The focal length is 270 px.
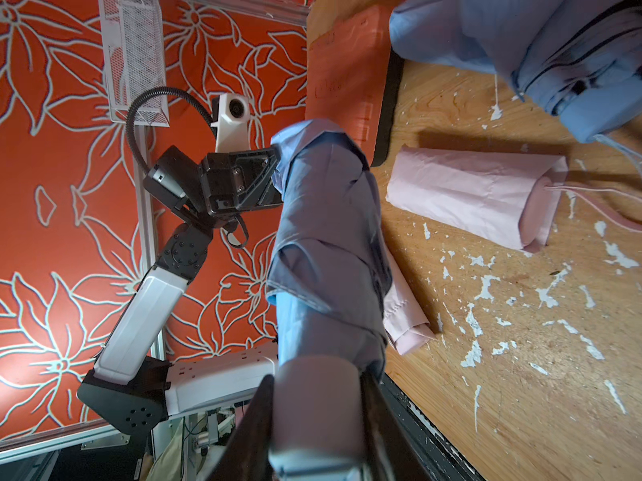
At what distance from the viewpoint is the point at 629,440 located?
18.3 cm

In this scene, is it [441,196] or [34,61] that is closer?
[441,196]

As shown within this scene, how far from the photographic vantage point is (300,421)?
0.068 meters

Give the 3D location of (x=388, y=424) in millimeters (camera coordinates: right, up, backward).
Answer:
(18, -46, -73)

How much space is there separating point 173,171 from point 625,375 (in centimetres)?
48.8

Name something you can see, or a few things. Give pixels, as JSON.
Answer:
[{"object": "held blue umbrella", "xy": [317, 328]}, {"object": "handle", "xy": [317, 399]}]

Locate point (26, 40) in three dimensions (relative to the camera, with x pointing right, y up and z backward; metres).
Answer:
(-0.626, 0.396, -0.555)

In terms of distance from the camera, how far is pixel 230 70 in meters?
0.705

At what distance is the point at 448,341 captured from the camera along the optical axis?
1.057 ft

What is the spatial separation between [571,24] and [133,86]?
0.744 metres

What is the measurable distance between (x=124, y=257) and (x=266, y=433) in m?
0.779

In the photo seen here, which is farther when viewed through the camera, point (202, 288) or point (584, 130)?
point (202, 288)

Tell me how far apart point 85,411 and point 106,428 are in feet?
0.222

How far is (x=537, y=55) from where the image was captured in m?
0.179

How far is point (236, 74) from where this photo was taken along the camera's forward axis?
711 mm

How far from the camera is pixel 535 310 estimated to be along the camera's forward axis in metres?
0.231

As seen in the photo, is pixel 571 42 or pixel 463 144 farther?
pixel 463 144

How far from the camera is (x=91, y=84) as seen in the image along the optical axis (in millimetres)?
605
